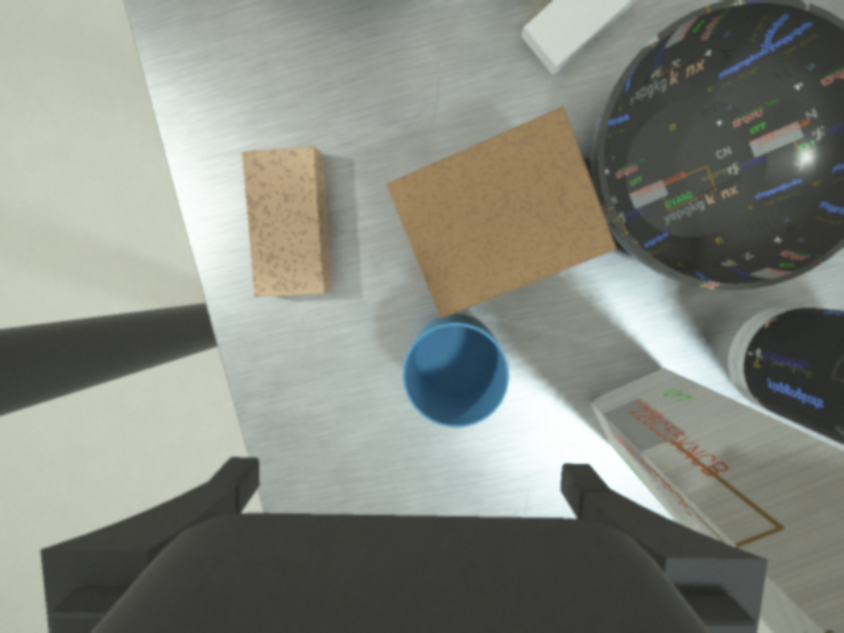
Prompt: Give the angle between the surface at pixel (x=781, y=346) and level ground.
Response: 90°

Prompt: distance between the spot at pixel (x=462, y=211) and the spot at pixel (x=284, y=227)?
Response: 123 mm

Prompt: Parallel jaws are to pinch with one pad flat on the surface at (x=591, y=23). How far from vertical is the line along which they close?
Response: 1°

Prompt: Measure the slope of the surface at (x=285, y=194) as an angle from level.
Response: 0°

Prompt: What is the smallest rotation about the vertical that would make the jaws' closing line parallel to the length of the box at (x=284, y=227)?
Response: 86°

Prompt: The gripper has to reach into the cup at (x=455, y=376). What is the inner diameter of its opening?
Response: 54 mm

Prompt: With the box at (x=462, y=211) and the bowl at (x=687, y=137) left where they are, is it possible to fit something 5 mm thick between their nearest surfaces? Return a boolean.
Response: True

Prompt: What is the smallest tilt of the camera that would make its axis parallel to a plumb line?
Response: 8°

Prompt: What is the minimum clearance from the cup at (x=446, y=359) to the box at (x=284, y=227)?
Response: 64 mm

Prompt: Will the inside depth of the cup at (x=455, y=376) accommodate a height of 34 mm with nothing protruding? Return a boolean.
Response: True

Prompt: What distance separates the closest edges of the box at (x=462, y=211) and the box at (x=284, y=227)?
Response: 51 mm

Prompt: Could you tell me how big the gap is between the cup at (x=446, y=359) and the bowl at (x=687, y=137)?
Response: 84 mm

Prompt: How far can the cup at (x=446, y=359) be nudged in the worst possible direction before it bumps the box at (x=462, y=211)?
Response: 5 mm

